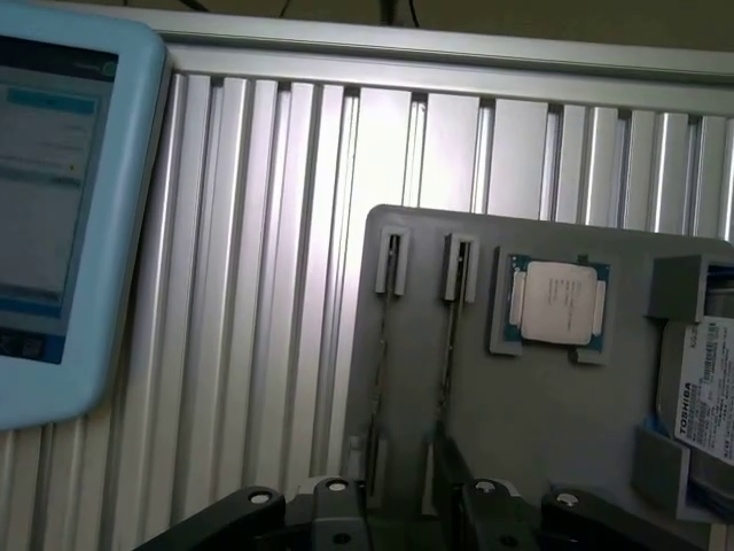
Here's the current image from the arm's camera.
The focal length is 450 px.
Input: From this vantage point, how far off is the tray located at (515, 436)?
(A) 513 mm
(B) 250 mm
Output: B
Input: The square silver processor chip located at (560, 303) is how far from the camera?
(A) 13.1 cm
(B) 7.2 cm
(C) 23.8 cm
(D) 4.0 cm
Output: C
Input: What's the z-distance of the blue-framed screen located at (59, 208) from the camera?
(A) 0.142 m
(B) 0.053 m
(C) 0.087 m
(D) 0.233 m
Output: D
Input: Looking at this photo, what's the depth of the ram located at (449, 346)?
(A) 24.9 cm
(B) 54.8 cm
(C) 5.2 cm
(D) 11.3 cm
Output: A
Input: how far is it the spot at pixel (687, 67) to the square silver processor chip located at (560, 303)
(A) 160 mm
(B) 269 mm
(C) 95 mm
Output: A
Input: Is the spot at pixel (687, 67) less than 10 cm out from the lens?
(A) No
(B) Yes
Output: A
